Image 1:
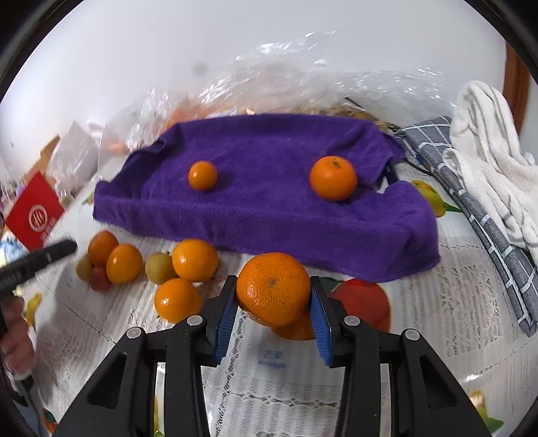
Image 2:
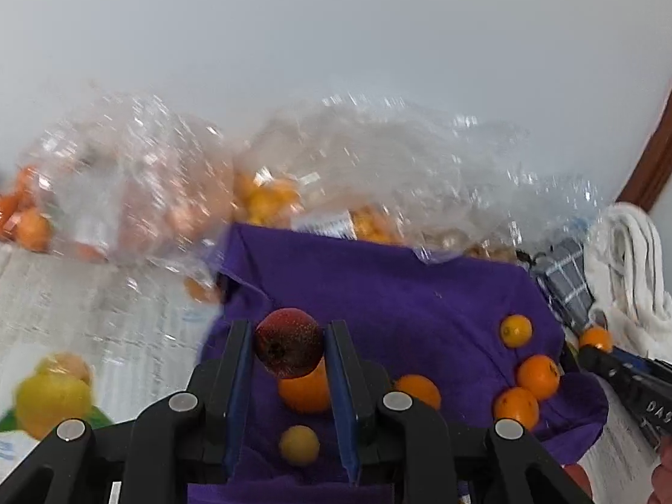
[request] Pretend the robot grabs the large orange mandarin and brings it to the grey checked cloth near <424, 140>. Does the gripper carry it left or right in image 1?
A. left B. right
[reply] B
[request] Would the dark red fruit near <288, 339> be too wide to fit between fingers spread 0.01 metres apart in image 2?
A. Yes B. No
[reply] A
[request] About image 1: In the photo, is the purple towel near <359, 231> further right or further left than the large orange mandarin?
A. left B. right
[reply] B
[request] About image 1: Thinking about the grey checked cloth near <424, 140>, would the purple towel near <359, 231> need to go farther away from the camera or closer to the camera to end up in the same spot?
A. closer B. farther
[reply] B
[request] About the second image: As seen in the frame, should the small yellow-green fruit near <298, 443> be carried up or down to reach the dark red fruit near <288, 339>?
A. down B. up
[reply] B
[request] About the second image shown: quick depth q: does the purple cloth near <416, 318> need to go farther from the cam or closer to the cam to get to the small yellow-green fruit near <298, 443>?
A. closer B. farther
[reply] A
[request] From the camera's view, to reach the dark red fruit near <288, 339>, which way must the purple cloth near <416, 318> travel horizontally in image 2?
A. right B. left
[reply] B
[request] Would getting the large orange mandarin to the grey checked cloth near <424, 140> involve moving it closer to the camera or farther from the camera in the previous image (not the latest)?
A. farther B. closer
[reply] A
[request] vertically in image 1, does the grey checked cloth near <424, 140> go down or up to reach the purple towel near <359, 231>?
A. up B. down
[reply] B
